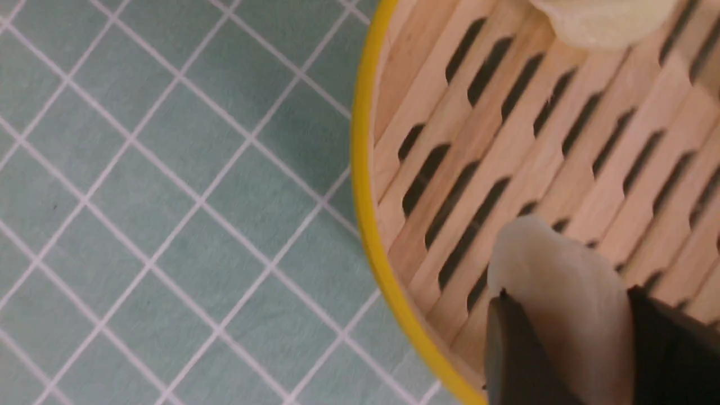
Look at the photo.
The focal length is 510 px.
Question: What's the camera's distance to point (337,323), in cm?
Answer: I'd say 25.4 cm.

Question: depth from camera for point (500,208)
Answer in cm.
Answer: It's about 22.1 cm away.

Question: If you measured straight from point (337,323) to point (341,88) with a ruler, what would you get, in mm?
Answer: roughly 118 mm

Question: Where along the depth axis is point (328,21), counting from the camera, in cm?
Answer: It's 26.1 cm away.

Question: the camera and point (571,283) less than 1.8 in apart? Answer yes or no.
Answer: No

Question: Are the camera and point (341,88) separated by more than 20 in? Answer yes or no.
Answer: No

